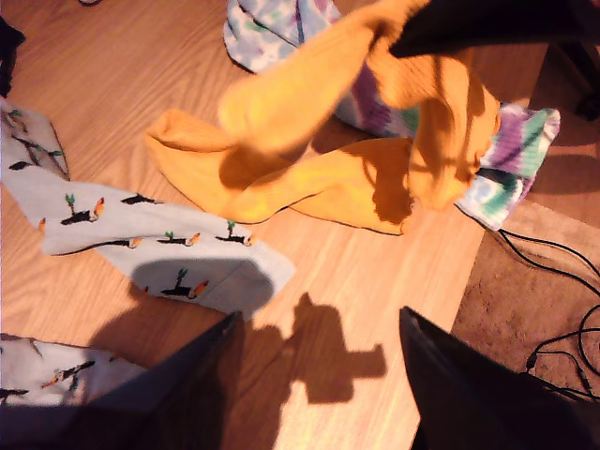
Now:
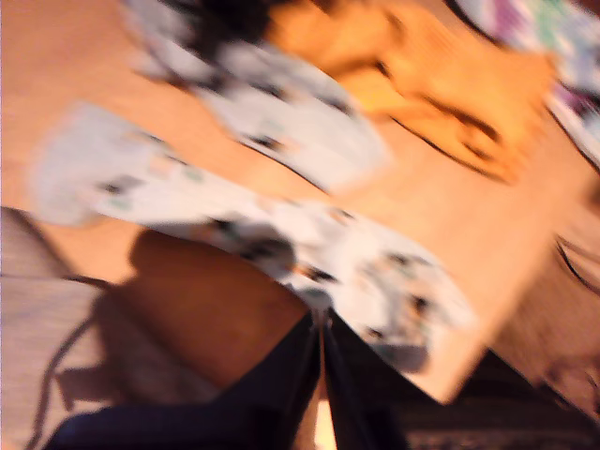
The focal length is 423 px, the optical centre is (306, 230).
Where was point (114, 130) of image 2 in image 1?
out of view
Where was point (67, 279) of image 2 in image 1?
out of view
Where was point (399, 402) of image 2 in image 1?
on the gripper
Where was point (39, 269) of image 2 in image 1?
out of view
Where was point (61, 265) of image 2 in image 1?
out of view
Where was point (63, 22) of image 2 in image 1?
out of view
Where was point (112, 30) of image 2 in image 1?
out of view
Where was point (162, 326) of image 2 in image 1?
out of view
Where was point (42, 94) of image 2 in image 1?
out of view
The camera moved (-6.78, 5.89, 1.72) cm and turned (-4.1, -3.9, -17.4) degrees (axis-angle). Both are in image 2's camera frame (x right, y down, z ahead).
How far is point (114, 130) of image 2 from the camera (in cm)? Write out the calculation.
Match in image 1: out of view, so can't triangulate
Depth by eye: about 29.0 cm
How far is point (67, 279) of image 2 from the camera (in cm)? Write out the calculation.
Match in image 1: out of view, so can't triangulate
Depth by eye: about 23.7 cm
